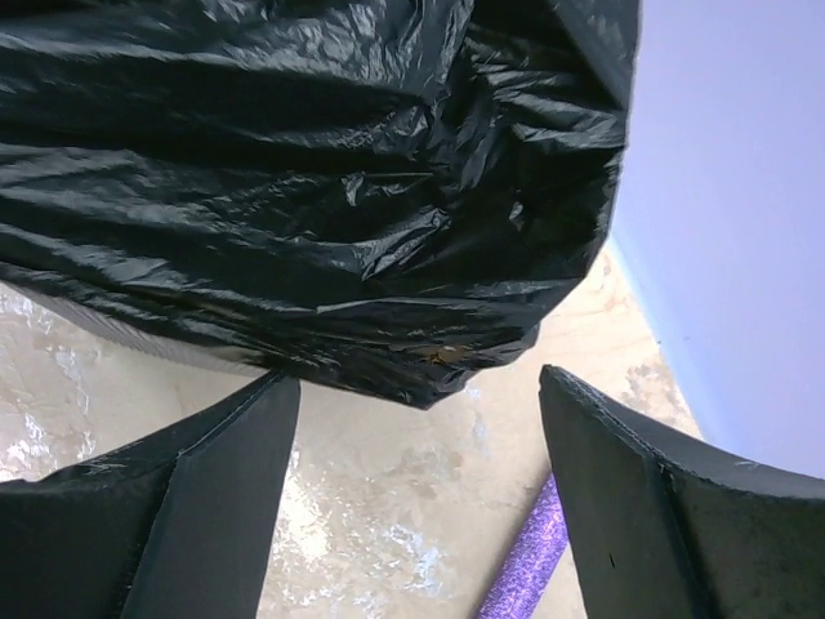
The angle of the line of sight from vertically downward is 27 degrees.
